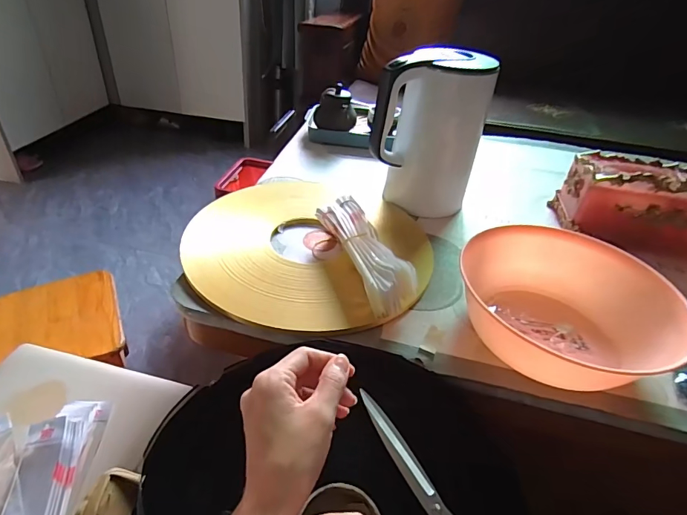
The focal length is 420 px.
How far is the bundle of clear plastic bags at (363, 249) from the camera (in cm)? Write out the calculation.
Opposite edges: (337, 198), (403, 309)
Real size ≈ 18.0 cm
Size in the image = √((403 − 337)² + (309 − 198)²) = 129 px
Depth = focal length × real size / size in the image = 420 × 18.0 / 129 = 58.6 cm
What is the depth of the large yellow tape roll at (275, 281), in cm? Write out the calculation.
Opposite edges: (179, 245), (433, 268)
Real size ≈ 40.0 cm
Size in the image = √((433 − 179)² + (268 − 245)²) = 255 px
Depth = focal length × real size / size in the image = 420 × 40.0 / 255 = 65.9 cm
